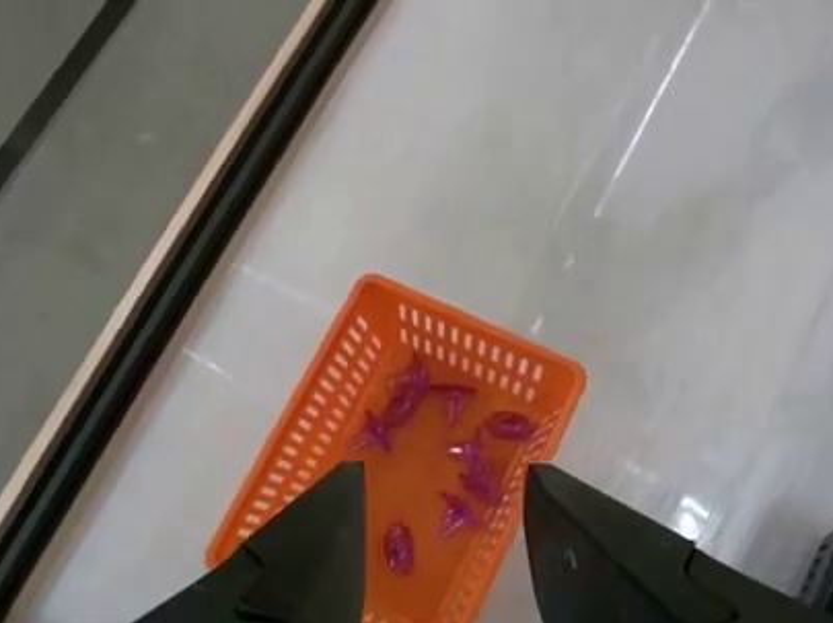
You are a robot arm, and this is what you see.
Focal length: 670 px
which way to nudge the arm for the purple decorations @ <482, 473>, left or right Answer: Easy: right.
If we only count the gripper's forward direction, how far is the orange basket @ <412, 484> from the fingertips? (in inches) Answer: 8.0 in from the fingertips.
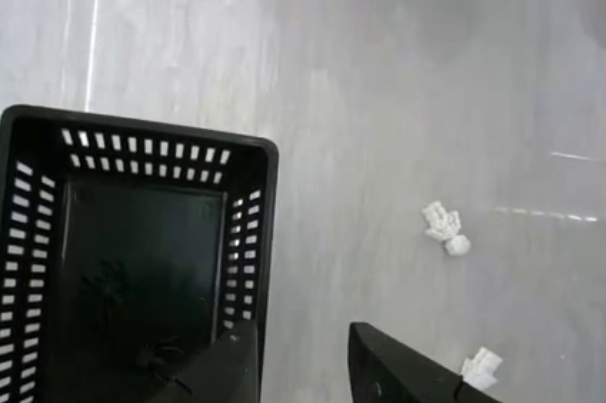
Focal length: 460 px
which way to nudge the arm for the black basket @ <123, 272>, left or right Answer: Easy: left.
If we only count the gripper's forward direction, how far is the black basket @ <123, 272> from the fingertips? (in inches) Answer: 4.8 in from the fingertips.
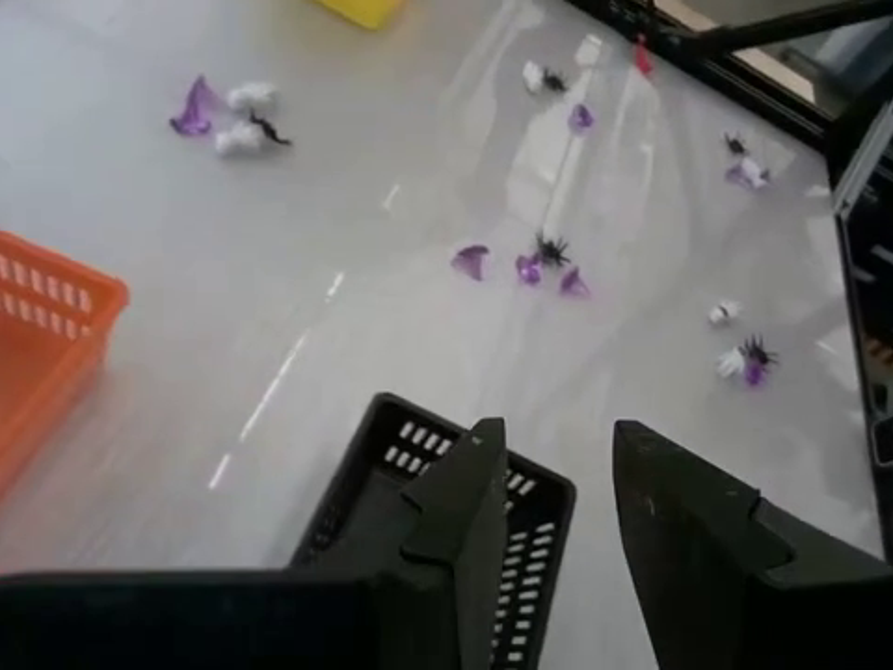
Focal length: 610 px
If we only count the gripper's forward direction, how far is the black tray @ <540, 505> from the fingertips? (in inches) Answer: 6.7 in from the fingertips.
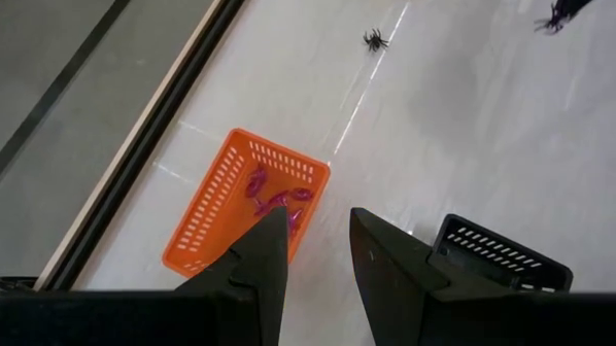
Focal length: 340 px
If we only count the gripper's forward direction, how far is the spider @ <376, 39> from the fingertips? (in inches) Answer: 14.4 in from the fingertips.
